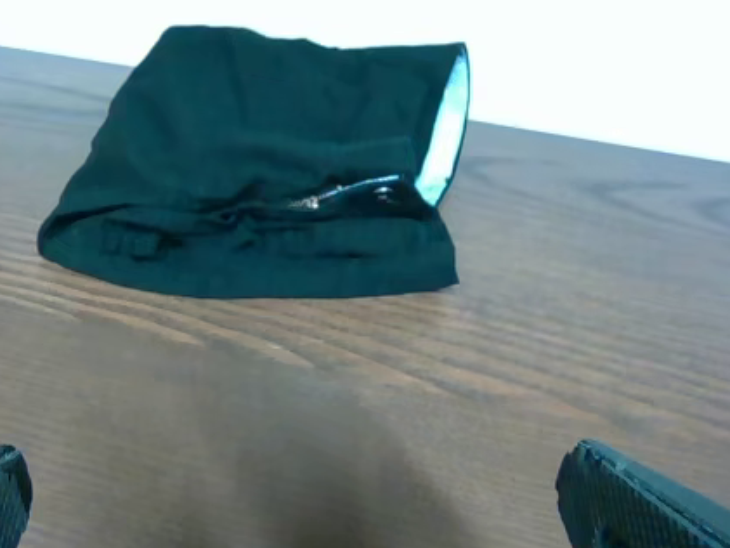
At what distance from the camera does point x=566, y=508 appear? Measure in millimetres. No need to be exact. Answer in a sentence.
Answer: From the lens, point x=566, y=508 is about 99 millimetres away.
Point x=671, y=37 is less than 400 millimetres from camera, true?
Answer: No
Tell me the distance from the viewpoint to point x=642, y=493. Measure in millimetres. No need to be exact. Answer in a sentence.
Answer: The range from the camera to point x=642, y=493 is 81 millimetres.
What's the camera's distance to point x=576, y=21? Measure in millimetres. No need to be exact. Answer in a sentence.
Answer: Looking through the camera, point x=576, y=21 is about 514 millimetres away.
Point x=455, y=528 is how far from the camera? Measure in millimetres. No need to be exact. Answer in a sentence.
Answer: As far as I can tell, point x=455, y=528 is 256 millimetres from the camera.
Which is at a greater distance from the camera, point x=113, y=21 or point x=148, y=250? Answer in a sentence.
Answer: In this photo, of point x=113, y=21 and point x=148, y=250, the more distant one is point x=113, y=21.
